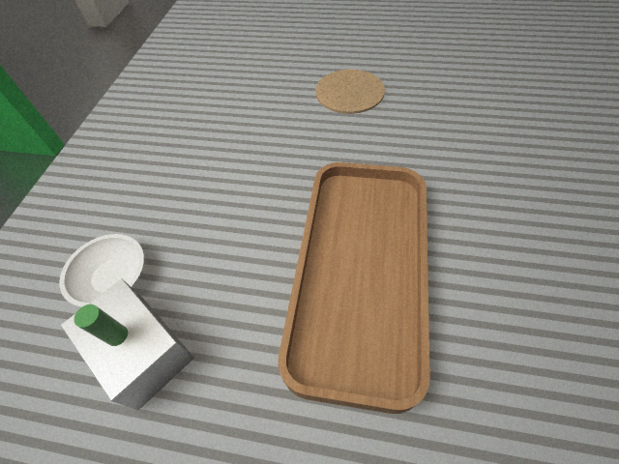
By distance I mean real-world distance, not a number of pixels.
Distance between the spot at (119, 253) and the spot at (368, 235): 0.272 m
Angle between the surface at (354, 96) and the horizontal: 0 deg
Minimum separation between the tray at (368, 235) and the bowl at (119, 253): 0.155 m
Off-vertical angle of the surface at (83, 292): 52 deg
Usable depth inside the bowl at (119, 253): 0.016 m
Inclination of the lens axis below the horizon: 56 deg
